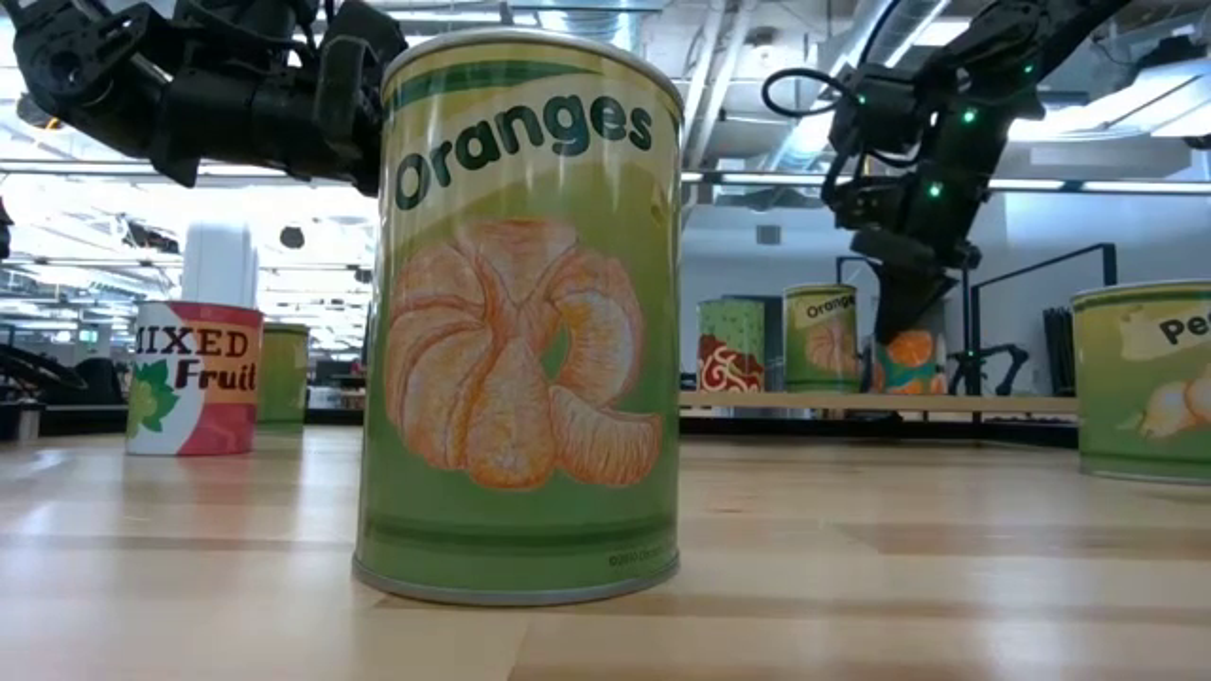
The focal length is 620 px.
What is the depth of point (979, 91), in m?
0.477
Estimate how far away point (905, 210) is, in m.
0.515
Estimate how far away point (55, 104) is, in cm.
35.7
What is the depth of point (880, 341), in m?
0.547
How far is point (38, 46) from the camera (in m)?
0.360
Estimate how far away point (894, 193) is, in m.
0.517
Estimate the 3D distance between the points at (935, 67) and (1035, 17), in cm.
7.0
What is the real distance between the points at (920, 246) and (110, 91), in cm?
53.3
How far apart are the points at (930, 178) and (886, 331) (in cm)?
13.1
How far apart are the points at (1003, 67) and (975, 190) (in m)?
0.091
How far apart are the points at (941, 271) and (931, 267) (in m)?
0.096
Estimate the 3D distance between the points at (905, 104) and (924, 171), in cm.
5.5
